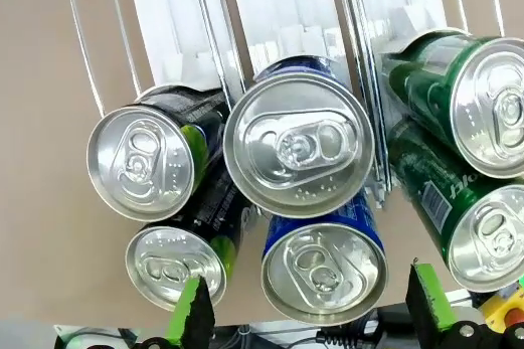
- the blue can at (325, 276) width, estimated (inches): 2
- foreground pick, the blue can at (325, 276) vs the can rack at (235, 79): blue can
